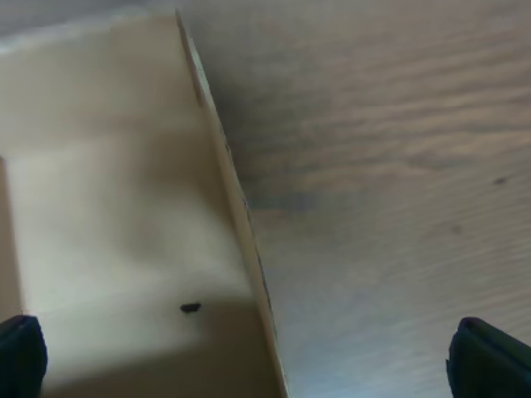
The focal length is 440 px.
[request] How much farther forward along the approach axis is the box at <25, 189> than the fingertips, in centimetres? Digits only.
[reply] 17
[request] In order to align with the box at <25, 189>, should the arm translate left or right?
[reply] left
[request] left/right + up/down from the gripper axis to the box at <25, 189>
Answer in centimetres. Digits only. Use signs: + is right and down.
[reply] -14, 5
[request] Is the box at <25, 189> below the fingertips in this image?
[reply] no
